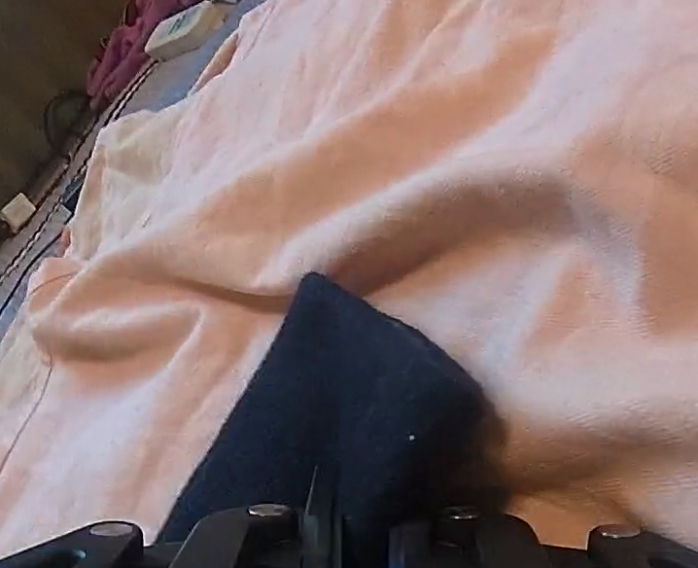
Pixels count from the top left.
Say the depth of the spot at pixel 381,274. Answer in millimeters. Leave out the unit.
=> 172
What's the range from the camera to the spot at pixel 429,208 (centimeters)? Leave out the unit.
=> 16
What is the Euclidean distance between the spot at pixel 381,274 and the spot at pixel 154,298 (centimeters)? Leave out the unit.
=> 12
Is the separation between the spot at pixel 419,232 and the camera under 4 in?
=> no
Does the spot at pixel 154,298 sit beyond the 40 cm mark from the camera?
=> no
